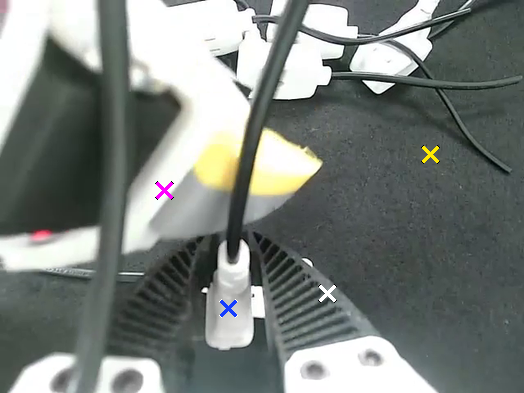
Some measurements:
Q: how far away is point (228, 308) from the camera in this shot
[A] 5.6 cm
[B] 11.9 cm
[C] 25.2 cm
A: [B] 11.9 cm
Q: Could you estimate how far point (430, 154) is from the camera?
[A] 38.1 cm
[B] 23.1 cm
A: [B] 23.1 cm
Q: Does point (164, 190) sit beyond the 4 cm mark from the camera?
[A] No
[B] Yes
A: [B] Yes
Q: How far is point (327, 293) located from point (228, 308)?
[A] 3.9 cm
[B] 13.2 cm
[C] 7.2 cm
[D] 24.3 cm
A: [A] 3.9 cm
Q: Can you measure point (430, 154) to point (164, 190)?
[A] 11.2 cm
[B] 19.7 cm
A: [B] 19.7 cm
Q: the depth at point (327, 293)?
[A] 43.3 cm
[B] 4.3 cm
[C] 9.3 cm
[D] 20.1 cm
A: [C] 9.3 cm
